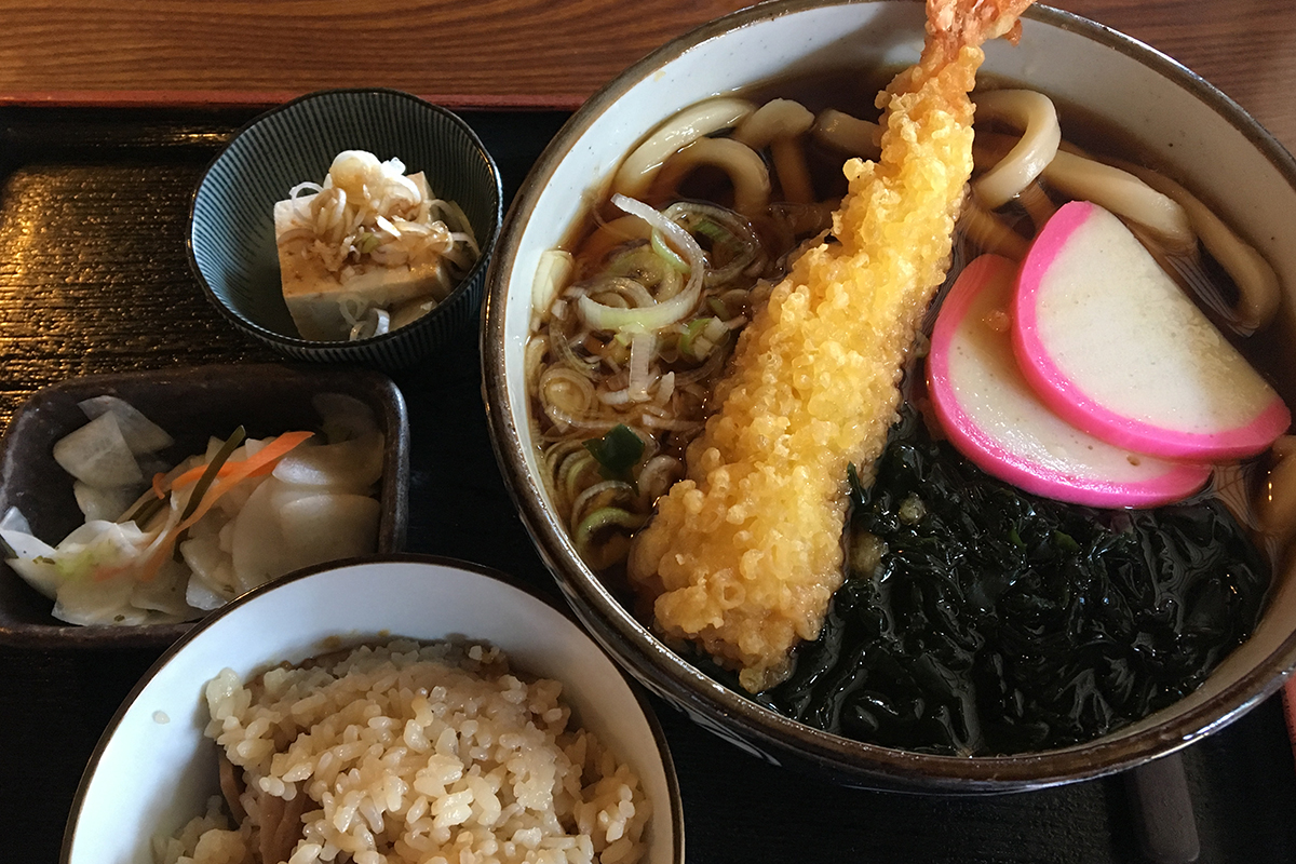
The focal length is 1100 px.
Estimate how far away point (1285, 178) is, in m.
0.23
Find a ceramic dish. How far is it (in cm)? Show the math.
Position in the image: (310, 160)
Edges: (190, 260), (491, 160)
Span in the image = √((491 - 190)² + (260 - 160)²) = 317 px
Physical span ≈ 8.2 cm
Depth = focal length · physical span / span in the image = 1100 · 8.2 / 317 = 28.5 cm
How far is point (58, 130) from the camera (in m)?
0.31
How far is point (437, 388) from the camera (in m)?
0.28
